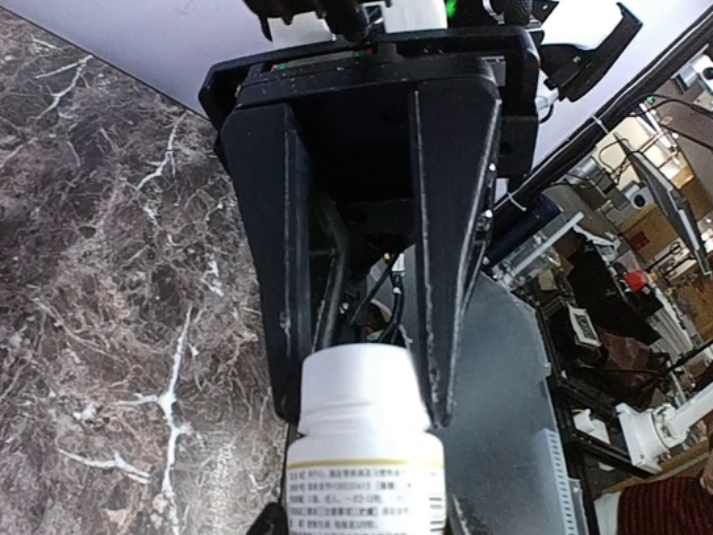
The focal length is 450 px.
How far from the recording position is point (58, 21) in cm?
52.3

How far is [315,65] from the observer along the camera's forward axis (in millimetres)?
119

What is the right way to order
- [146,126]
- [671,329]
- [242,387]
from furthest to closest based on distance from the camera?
1. [671,329]
2. [146,126]
3. [242,387]

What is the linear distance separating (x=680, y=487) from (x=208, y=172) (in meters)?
1.065

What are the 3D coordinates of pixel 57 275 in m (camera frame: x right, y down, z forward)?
(-0.254, 0.005, 0.326)

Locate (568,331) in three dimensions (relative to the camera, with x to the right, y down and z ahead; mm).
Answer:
(1436, 428, 2802)

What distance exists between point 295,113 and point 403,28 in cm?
5.1

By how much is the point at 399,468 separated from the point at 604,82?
735mm

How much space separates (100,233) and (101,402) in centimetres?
16.9

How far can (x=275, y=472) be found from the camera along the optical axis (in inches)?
13.85

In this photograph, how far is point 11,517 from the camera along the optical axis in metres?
0.199

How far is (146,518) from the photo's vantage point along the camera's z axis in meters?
0.261

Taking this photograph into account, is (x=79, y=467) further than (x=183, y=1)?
No

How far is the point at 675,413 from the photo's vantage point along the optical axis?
768 millimetres

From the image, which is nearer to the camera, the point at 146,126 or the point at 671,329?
the point at 146,126

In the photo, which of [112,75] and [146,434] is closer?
[146,434]

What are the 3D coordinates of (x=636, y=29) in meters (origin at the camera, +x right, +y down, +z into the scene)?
(0.256, -0.222, 0.321)

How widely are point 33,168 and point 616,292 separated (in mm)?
3496

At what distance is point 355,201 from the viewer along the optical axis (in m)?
0.153

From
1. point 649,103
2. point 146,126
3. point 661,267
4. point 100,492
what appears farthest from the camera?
point 661,267

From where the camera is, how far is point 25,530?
0.657 feet

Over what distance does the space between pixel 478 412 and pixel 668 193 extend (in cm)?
45.0

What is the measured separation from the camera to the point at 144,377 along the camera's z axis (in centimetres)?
33.0
